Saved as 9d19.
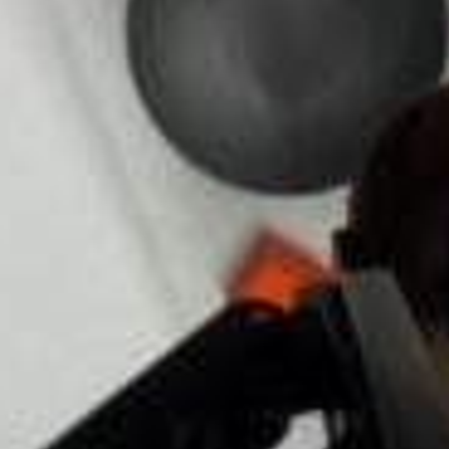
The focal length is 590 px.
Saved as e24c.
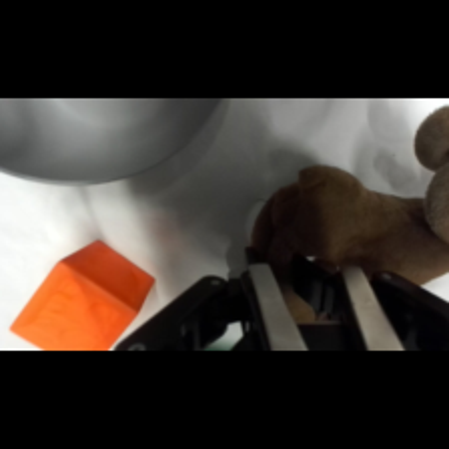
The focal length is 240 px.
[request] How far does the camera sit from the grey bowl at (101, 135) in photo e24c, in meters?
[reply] About 0.167 m.
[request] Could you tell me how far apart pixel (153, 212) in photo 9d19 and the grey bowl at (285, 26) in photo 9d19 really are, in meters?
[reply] About 0.153 m, straight-line.
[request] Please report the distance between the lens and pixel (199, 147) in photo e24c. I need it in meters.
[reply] It's 0.181 m away.
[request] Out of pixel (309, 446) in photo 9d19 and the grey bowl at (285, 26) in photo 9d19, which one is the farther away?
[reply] Pixel (309, 446) in photo 9d19 is farther.
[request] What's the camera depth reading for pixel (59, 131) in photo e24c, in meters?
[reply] It's 0.159 m away.
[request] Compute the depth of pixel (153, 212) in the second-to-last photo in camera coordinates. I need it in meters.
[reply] Estimated at 0.414 m.
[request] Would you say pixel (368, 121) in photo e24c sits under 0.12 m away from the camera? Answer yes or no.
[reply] No.
